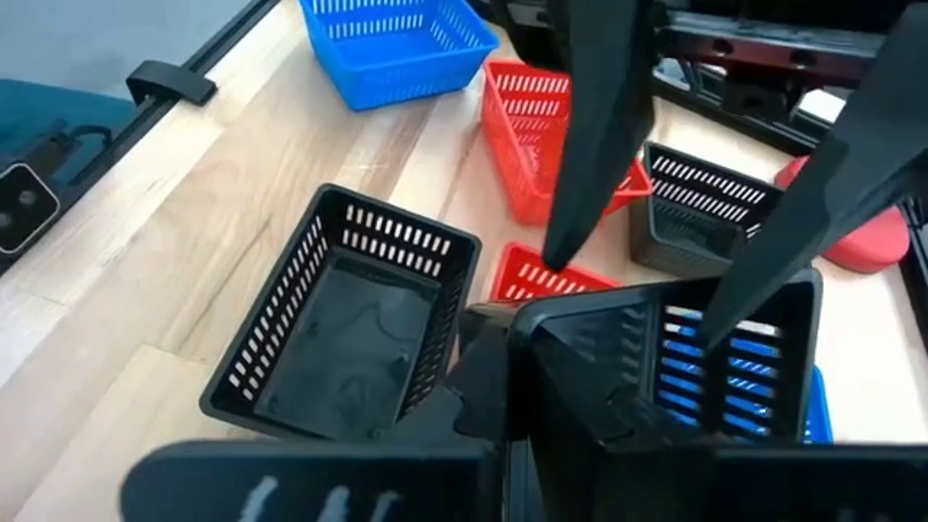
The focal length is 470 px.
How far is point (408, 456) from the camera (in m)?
0.035
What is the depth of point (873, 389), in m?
0.409
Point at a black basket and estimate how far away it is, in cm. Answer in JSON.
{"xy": [334, 363], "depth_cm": 29.3}
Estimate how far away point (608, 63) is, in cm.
12.5
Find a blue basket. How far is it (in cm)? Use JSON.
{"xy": [379, 65], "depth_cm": 37.2}
